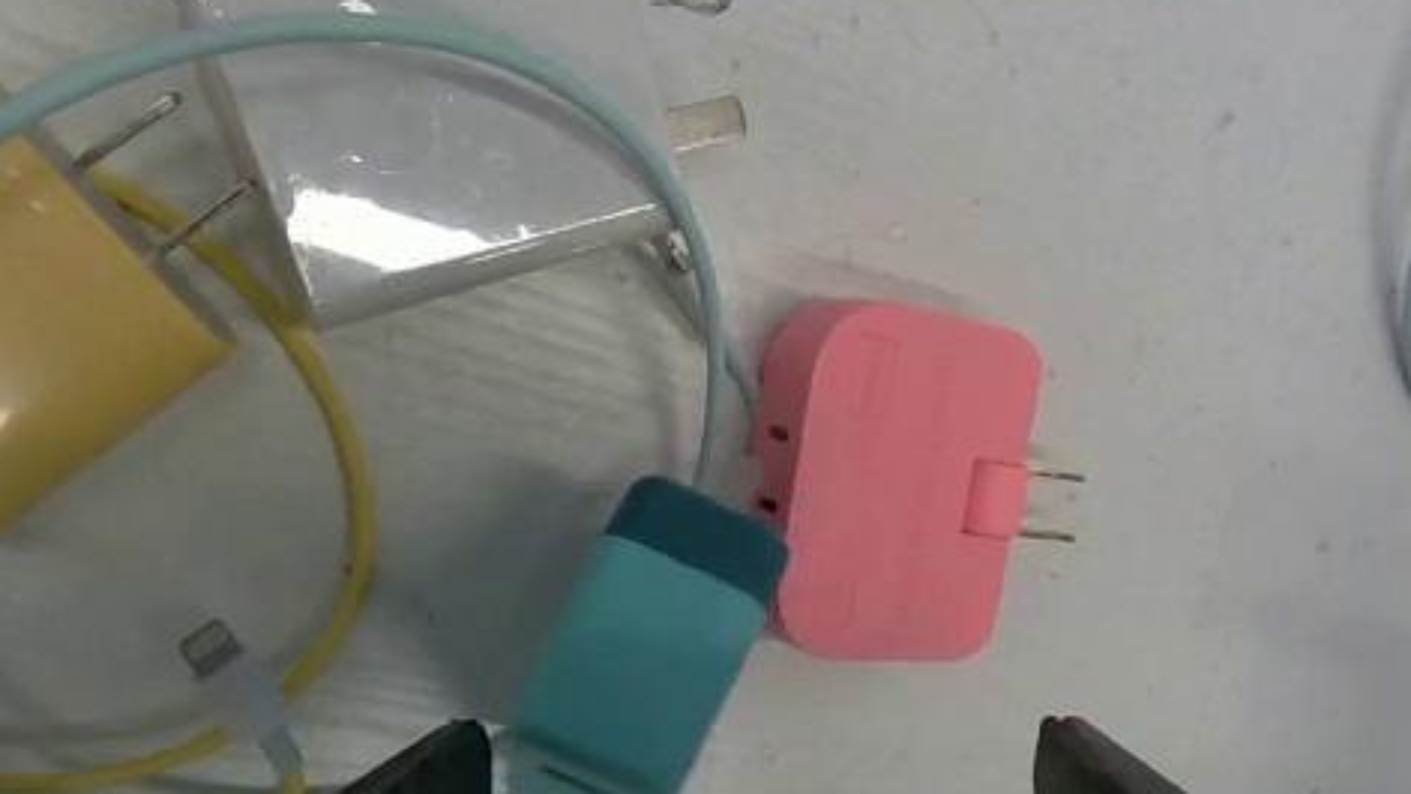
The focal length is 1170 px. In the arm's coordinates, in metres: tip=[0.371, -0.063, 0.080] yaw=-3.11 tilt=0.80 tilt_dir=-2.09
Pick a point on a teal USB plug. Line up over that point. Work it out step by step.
Teal USB plug: pixel (669, 606)
Where the gripper would land: (711, 697)
Gap right in the picture ~ -0.006 m
Gap up in the picture ~ 0.013 m
Picture right, in the arm's axes = (cos(yaw), sin(yaw)) = (cos(-3.11), sin(-3.11)) = (-1.000, -0.032)
Picture up, in the arm's axes = (-sin(yaw), cos(yaw)) = (0.032, -1.000)
Move = gap right * picture right + gap up * picture up = -0.006 * (-1.000, -0.032) + 0.013 * (0.032, -1.000) = (0.006, -0.013) m
Target = tip + move = (0.371, -0.063) + (0.006, -0.013) = (0.377, -0.076) m
Distance to move = sqrt(0.006**2 + (-0.013)**2) = 0.014 m
Already lined up (within 0.02 m)? 0.014 < 0.02, so yes
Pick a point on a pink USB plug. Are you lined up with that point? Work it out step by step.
Pink USB plug: pixel (894, 405)
Where the gripper would land: (711, 697)
Gap right in the picture ~ 0.048 m
Gap up in the picture ~ 0.037 m
Picture right, in the arm's axes = (cos(yaw), sin(yaw)) = (cos(-3.11), sin(-3.11)) = (-1.000, -0.032)
Picture up, in the arm's axes = (-sin(yaw), cos(yaw)) = (0.032, -1.000)
Move = gap right * picture right + gap up * picture up = 0.048 * (-1.000, -0.032) + 0.037 * (0.032, -1.000) = (-0.047, -0.039) m
Target = tip + move = (0.371, -0.063) + (-0.047, -0.039) = (0.324, -0.102) m
Distance to move = sqrt((-0.047)**2 + (-0.039)**2) = 0.061 m
Lined up (within 0.02 m)? 0.061 >= 0.02, so no
